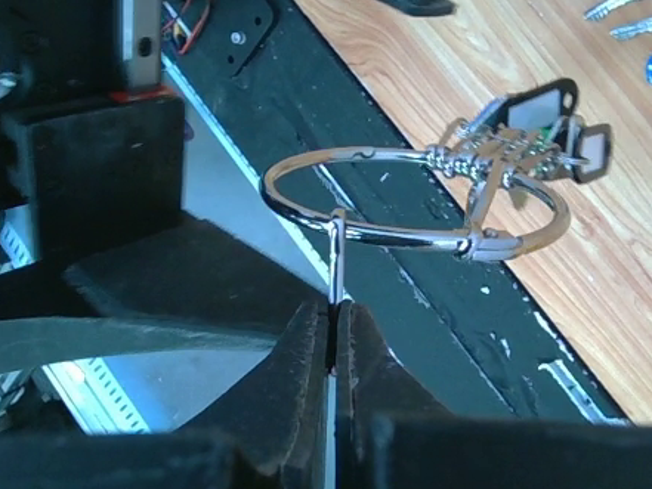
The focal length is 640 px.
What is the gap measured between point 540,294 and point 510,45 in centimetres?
16.1

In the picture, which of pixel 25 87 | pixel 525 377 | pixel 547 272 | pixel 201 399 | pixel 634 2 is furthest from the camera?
pixel 201 399

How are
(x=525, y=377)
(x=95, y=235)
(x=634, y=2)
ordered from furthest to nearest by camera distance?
(x=525, y=377)
(x=634, y=2)
(x=95, y=235)

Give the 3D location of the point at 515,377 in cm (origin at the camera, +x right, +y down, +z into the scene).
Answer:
(13.2, 9.3, 44.3)

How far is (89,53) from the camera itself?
0.168m

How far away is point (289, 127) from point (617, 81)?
232 millimetres

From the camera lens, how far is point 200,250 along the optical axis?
0.627 feet

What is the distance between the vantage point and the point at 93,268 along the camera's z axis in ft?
0.580

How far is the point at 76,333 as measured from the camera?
15.9cm

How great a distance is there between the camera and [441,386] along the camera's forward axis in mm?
473

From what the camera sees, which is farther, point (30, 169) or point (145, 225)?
point (145, 225)

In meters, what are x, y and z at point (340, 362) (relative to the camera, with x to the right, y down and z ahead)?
(0.002, 0.018, 0.100)

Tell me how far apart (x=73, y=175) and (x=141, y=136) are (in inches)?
0.86

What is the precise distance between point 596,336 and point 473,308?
0.081 meters

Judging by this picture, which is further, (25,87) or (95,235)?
(95,235)

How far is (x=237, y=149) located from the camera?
1.700 ft

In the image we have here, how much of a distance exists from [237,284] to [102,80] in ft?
0.223

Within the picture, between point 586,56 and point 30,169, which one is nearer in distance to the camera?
point 30,169

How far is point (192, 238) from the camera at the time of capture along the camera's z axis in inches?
7.72

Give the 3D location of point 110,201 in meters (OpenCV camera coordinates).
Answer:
(-0.062, -0.012, 0.183)

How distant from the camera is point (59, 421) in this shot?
2.659ft

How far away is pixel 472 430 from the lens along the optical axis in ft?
0.111

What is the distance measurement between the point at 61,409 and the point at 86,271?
28.03 inches
